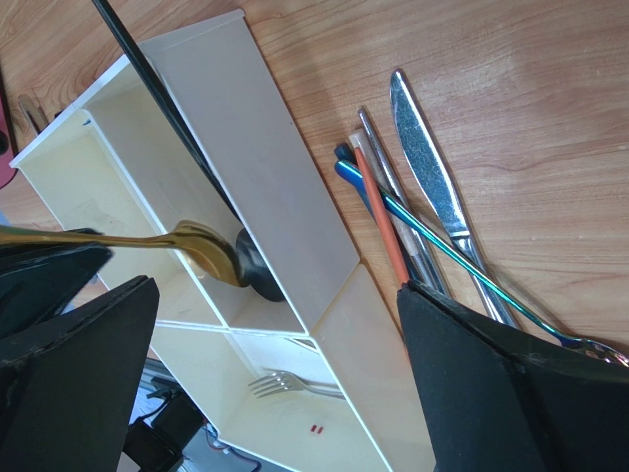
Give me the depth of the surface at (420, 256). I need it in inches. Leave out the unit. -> 10.0
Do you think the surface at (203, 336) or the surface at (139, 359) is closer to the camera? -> surface at (139, 359)
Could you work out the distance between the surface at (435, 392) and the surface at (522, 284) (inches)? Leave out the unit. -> 5.7
